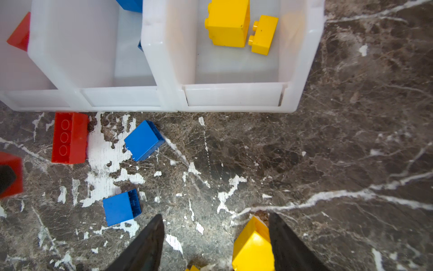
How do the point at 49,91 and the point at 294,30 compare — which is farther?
the point at 49,91

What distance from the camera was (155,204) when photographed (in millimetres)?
196

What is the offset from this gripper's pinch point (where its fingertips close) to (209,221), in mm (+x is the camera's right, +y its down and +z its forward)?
(-6, 46, 88)

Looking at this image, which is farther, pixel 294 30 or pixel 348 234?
pixel 348 234

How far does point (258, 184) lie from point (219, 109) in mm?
91

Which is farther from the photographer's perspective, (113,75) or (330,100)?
(113,75)

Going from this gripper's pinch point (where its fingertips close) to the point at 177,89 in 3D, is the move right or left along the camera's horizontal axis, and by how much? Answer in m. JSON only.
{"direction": "left", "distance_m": 0.035}

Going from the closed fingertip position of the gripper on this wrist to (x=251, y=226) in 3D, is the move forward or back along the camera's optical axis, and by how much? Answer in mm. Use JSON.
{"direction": "forward", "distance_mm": 63}

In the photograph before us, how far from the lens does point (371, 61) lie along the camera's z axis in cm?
15.9

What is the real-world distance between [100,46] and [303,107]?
0.257 m

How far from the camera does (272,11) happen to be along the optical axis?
0.178m

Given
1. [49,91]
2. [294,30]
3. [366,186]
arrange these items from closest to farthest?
1. [294,30]
2. [366,186]
3. [49,91]

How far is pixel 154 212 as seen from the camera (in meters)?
0.196

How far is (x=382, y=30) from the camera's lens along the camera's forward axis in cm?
15.8

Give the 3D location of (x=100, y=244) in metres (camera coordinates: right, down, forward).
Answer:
(-0.159, 0.140, 0.209)

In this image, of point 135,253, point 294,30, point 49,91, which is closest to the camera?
point 135,253

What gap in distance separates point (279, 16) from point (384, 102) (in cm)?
14.0

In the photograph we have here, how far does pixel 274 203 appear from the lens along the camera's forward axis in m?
0.170

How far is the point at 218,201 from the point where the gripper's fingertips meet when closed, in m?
0.091

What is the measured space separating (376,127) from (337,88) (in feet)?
0.172

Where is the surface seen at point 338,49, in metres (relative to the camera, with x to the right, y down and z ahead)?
(0.134, -0.088, 0.165)

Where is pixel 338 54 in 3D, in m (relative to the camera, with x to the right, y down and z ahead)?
(0.134, -0.082, 0.165)

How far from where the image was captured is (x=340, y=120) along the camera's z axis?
0.530 feet

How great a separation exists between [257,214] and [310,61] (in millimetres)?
148

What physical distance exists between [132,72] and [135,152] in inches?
4.12

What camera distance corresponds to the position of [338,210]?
0.518ft

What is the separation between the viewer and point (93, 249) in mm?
211
